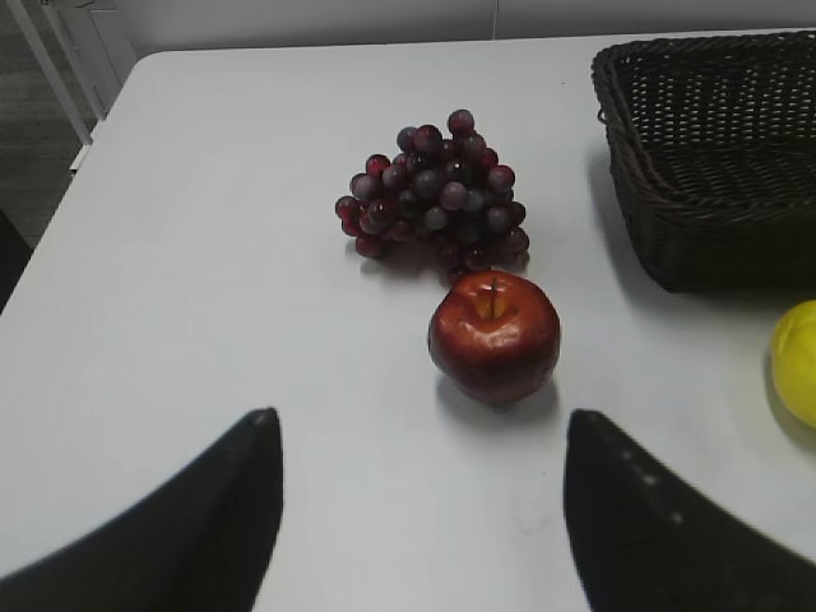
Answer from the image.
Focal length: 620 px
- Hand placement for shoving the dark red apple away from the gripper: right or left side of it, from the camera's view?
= left
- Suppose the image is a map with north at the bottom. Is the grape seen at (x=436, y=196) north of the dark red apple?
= no
